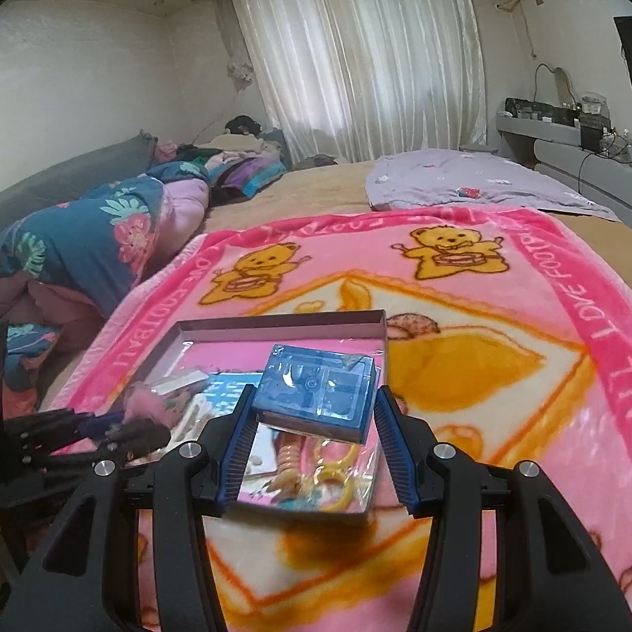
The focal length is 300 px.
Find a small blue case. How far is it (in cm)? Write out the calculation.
Position in the image: (309, 391)
Edges: (260, 380), (372, 402)
Size in pixels = sqrt((372 - 260)^2 + (402 - 380)^2) = 114 px
Real size ≈ 4.0 cm
Depth = focal length * real size / size in pixels = 300 * 4.0 / 114 = 10.5 cm
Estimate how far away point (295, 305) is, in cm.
44.2
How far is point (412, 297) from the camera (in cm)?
40.2
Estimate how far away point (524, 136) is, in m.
1.662
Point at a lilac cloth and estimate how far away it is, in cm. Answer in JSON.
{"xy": [480, 172], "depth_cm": 92.5}
